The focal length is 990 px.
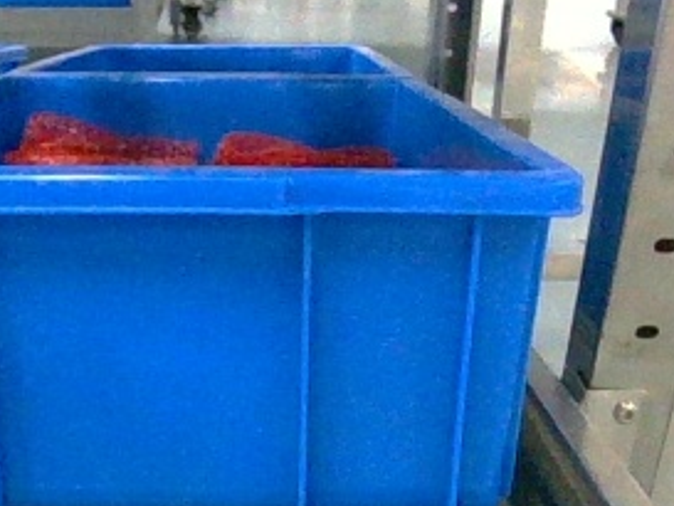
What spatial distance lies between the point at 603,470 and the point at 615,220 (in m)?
0.136

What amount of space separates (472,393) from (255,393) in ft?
0.310

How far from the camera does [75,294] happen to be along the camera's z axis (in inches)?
15.86

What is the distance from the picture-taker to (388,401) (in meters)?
0.429

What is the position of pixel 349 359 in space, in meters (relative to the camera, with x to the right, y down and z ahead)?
(0.005, 0.046, 0.421)

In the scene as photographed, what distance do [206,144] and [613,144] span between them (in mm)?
409

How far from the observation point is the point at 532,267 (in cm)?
42.5

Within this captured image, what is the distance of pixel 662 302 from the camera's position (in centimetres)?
54.9

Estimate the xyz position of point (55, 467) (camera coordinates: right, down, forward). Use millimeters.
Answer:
(-126, 95, 427)

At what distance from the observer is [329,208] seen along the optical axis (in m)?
0.392

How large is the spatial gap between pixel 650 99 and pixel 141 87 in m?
0.475

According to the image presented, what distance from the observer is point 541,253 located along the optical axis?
0.428m

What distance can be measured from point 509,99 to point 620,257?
63.3 centimetres

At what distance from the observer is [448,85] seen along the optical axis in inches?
45.43

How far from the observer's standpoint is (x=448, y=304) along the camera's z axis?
0.418m

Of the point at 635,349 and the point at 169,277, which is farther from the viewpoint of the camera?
the point at 635,349

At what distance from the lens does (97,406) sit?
419mm

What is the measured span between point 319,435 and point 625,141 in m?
0.228

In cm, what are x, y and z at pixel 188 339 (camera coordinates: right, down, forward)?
(-6.2, 3.6, 41.2)
